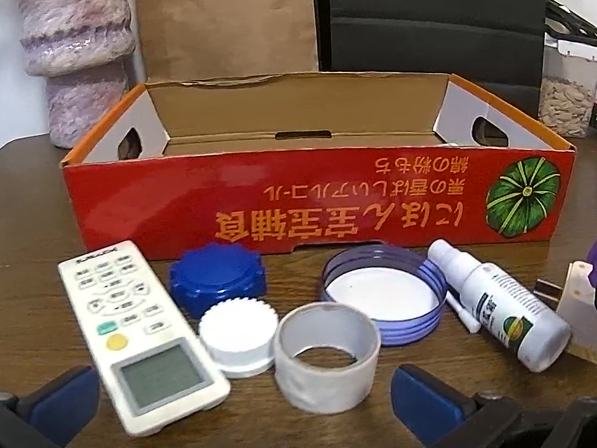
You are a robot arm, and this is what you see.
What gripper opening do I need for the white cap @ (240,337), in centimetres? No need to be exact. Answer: Just about 3 cm.
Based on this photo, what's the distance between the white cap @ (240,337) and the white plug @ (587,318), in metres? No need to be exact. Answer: It's about 0.17 m.
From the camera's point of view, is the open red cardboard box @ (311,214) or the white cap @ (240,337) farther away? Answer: I think the open red cardboard box.
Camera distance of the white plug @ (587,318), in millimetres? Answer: 178 mm from the camera.
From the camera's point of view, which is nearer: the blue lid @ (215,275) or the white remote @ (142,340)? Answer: The white remote is closer.
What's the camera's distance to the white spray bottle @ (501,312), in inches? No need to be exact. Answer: About 8 in from the camera.
